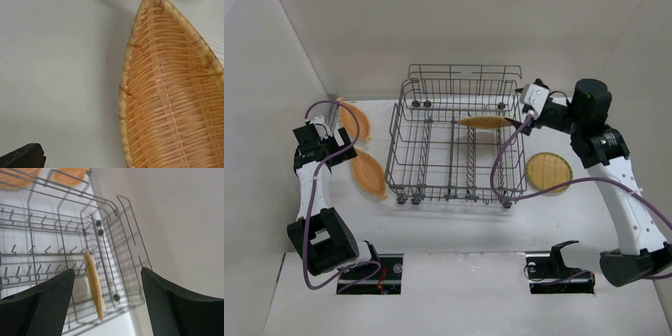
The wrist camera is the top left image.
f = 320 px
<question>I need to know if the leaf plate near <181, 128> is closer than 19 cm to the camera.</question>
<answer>No.</answer>
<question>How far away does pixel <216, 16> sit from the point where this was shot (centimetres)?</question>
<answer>Pixel <216, 16> sits about 29.1 cm away.</answer>
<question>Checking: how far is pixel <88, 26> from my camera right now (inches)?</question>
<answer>Roughly 11.3 in.</answer>
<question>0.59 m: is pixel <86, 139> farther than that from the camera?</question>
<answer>No.</answer>
